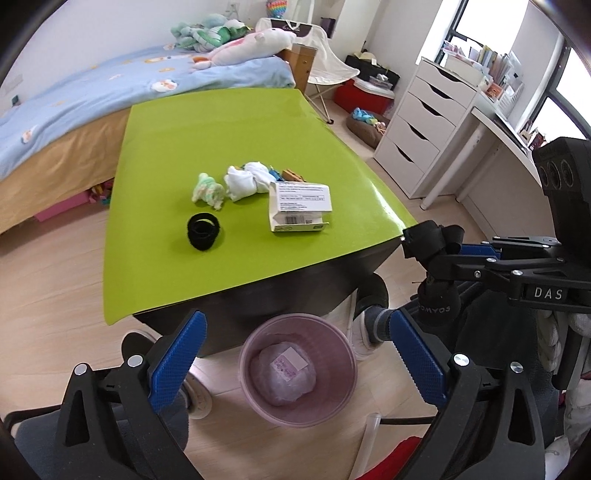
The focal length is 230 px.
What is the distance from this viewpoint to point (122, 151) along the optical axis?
31.1cm

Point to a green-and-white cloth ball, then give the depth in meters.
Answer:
(208, 191), 0.250 meters

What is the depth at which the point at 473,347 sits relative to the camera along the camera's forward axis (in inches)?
8.67

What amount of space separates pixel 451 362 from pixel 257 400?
39.2cm

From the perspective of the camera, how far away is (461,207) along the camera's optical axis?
1213 millimetres

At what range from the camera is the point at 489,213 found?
107.0 cm

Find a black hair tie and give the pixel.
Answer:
(203,232)

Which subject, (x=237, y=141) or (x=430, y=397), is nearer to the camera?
(x=430, y=397)

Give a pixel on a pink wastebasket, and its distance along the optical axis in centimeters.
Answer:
(298, 373), 50.1 centimeters

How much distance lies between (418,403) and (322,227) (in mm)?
678

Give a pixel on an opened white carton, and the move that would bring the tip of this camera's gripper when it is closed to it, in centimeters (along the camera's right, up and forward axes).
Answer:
[300,206], offset (0.3, 8.3, 12.1)

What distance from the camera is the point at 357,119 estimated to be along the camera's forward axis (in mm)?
1314

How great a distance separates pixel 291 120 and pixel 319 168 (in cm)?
18.3

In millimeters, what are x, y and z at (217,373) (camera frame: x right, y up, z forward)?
(-204, -308, 484)

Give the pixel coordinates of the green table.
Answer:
(222, 121)

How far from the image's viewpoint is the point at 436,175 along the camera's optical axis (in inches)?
37.24

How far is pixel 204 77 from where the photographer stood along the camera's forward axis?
1.562 feet

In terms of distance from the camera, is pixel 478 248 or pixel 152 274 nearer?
pixel 478 248

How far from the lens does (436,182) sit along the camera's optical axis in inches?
39.61

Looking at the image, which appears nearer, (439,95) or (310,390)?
(310,390)

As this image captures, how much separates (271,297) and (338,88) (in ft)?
6.211

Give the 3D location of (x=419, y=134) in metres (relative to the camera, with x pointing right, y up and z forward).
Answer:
(0.590, 0.563, 0.891)
